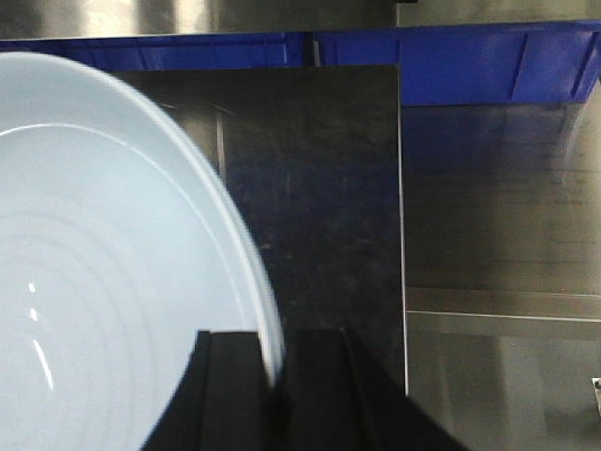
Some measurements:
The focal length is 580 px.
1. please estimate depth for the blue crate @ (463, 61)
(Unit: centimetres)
The camera is 89.2cm from the blue crate @ (463, 61).
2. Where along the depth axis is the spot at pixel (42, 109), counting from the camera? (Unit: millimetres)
It's roughly 186mm from the lens.
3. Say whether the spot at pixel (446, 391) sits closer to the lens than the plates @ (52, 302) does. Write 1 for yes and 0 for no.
0
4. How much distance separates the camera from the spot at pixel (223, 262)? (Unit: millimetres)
162mm.
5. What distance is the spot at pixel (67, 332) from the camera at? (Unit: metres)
It's 0.186m away.
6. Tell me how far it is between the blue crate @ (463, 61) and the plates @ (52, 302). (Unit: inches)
It's about 32.4in.
